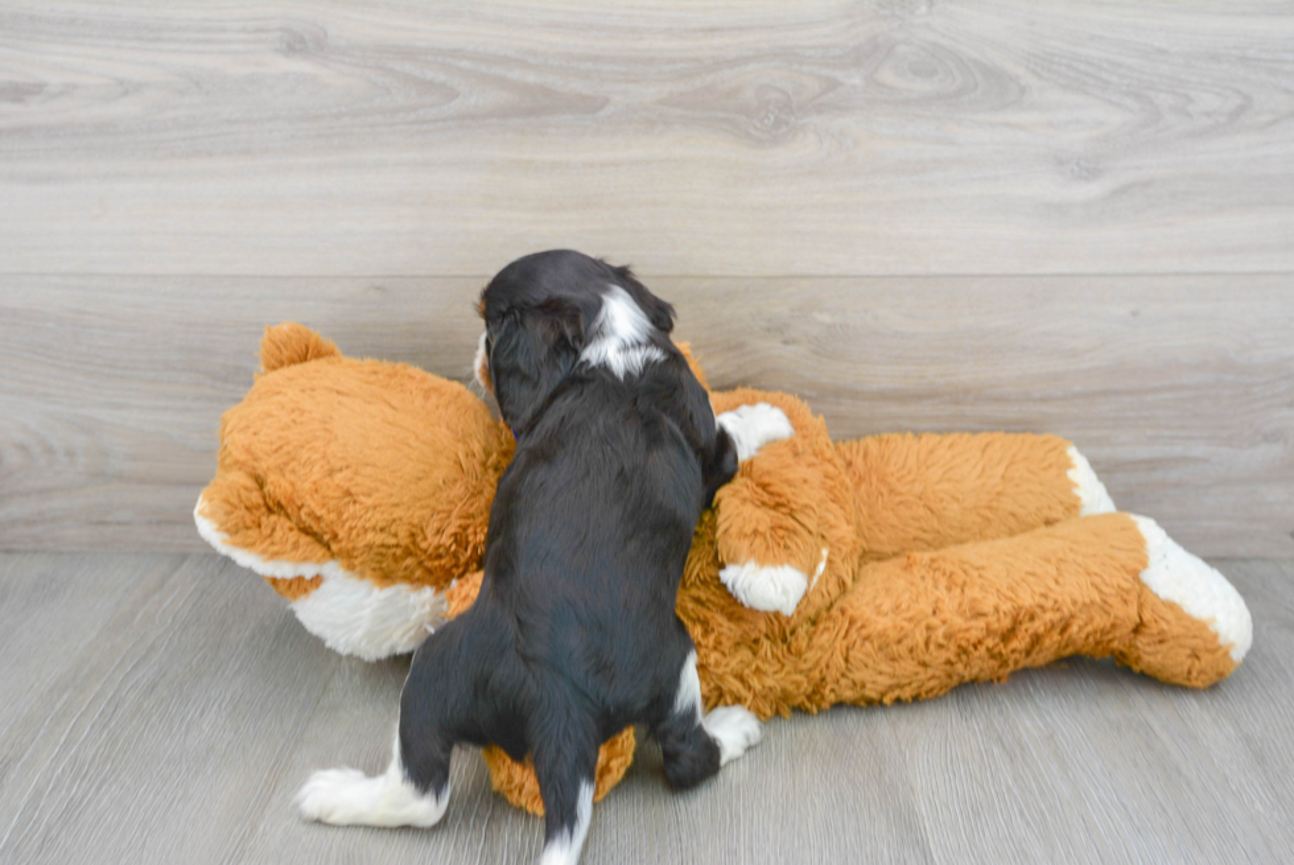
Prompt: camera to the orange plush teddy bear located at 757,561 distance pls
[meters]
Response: 0.653 meters, roughly.

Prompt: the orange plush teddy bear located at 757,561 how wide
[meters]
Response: 0.232 meters, roughly.

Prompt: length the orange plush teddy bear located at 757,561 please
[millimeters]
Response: around 580 millimeters

